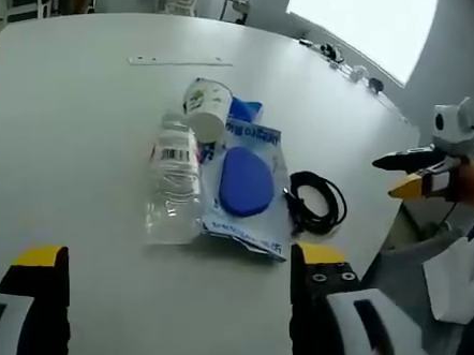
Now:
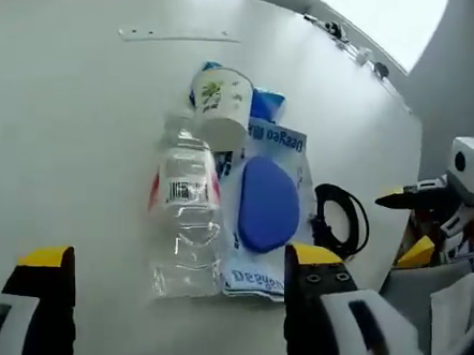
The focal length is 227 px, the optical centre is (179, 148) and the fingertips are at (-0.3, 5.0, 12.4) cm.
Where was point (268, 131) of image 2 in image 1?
[246, 128]
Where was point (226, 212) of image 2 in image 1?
[208, 185]
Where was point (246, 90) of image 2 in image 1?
[225, 96]
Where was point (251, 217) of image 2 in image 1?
[230, 190]
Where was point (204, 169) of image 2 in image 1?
[187, 142]
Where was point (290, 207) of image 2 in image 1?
[265, 184]
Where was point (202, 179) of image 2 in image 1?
[185, 148]
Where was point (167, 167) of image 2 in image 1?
[160, 141]
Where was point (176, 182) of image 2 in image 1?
[166, 149]
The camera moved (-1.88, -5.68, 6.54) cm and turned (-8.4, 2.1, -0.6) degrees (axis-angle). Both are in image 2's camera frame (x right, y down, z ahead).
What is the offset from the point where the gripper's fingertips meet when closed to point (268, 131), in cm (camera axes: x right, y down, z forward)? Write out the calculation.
In image 1: (246, 128)
Lens distortion: small
Corrected for the turn = (246, 128) rotated by (8.4, -2.1, 0.6) degrees = (239, 95)
Parallax in y = 95 - 131 = -36 px
Pixels from centre = 95 - 148 = -53 px
Depth = (focal length * move down - pixels from centre * move ahead) / parallax = (227 * (-5.68) - (-53) * 6.54) / (-36) = (-1289.36 - (-346.62)) / (-36) = -942.74 / (-36) = 26.2 cm
Right of the camera ~ 10.9 cm
Down from the camera ~ -2.2 cm
From the fingertips = (right, down, depth) - fingertips = (10.9, -2.2, 26.2) - (-0.3, 5.0, 12.4) = (11.2, -7.2, 13.8) cm
Between the fingers? no
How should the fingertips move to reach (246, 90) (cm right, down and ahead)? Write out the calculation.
In image 1: (225, 96)
Lens distortion: small
Corrected for the turn = (225, 96) rotated by (8.4, -2.1, 0.6) degrees = (219, 60)
Parallax in y = 60 - 90 = -30 px
Pixels from centre = 60 - 148 = -88 px
Depth = (focal length * move down - pixels from centre * move ahead) / parallax = (227 * (-5.68) - (-88) * 6.54) / (-30) = (-1289.36 - (-575.52)) / (-30) = -713.84 / (-30) = 23.8 cm
Right of the camera ~ 7.4 cm
Down from the camera ~ -6.5 cm
From the fingertips = (right, down, depth) - fingertips = (7.4, -6.5, 23.8) - (-0.3, 5.0, 12.4) = (7.7, -11.5, 11.4) cm
Between the fingers? no
